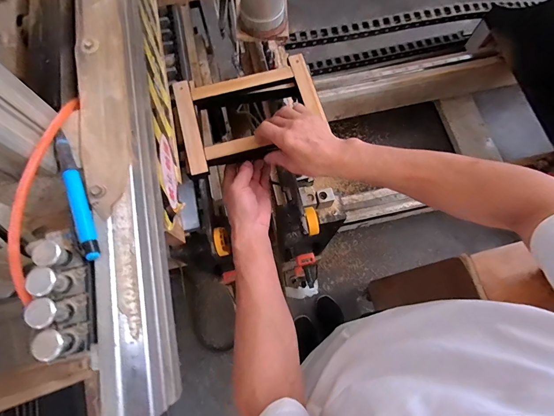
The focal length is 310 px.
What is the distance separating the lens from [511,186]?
0.350 m

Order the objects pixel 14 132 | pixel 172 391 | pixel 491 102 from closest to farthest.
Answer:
pixel 14 132 → pixel 172 391 → pixel 491 102

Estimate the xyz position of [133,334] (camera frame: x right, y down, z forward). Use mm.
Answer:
(-111, 97, 241)

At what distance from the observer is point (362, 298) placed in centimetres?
147.4

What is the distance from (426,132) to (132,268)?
1.806 metres

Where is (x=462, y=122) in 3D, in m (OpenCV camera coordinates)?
(1.009, -0.462, 1.704)

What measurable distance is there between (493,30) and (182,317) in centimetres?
203.5

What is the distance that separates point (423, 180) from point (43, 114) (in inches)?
16.11

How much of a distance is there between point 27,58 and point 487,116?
6.584ft

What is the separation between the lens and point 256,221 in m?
0.484

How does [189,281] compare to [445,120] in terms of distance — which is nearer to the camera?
[189,281]

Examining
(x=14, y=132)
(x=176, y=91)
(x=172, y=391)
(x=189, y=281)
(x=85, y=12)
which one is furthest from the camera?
(x=189, y=281)

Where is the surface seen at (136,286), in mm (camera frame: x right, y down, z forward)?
(-114, 64, 255)

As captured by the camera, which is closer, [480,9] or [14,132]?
[14,132]

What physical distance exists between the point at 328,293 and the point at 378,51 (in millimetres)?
1326

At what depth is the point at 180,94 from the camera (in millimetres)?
550

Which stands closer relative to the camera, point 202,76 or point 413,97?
point 202,76

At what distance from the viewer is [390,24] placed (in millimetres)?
1503

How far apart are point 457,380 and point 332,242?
1341mm

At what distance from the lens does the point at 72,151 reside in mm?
278

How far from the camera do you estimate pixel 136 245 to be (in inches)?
10.54

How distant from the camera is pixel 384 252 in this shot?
1571 mm

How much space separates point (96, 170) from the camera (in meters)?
0.271
